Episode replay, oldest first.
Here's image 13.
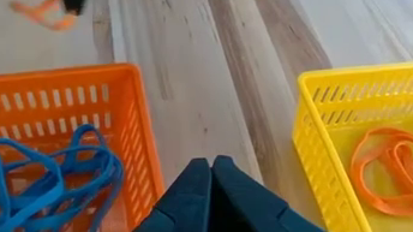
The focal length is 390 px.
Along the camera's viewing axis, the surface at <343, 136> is 283 mm out.
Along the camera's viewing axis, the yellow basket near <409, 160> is 274 mm out.
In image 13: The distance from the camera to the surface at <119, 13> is 319 mm.
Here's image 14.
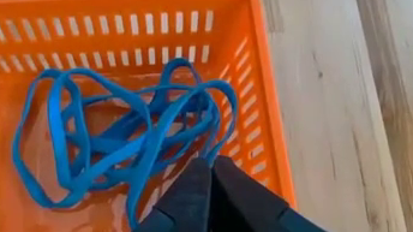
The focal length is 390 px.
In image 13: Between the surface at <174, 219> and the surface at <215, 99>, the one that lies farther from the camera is the surface at <215, 99>.
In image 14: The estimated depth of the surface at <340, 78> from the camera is 223 mm.
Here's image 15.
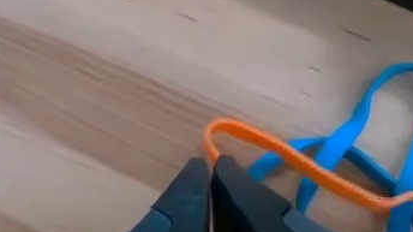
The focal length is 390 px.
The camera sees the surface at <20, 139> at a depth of 122 mm.
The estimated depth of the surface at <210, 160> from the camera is 127 mm.
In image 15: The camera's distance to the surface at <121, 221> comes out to 121 mm.
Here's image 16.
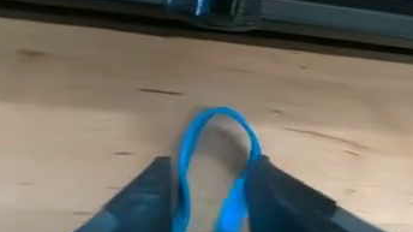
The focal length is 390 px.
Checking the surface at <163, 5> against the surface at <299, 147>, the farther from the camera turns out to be the surface at <299, 147>.
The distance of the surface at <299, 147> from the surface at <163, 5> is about 59 mm.
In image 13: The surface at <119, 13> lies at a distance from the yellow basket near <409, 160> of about 244 mm.
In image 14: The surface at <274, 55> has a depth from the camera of 225 mm.
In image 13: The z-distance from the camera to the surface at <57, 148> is 240 mm.
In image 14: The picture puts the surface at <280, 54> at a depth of 225 mm.
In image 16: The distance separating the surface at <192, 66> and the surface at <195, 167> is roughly 30 mm.
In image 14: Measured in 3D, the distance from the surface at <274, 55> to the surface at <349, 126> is 56 mm.
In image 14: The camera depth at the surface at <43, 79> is 202 mm.
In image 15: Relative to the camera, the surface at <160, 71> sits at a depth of 132 mm.
